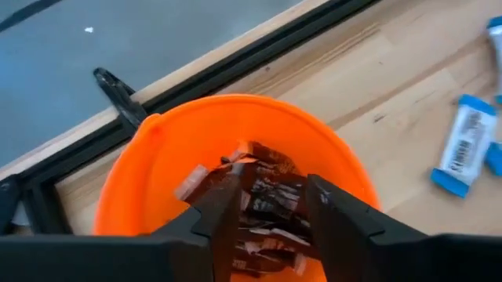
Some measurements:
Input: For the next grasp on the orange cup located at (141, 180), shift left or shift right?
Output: Left
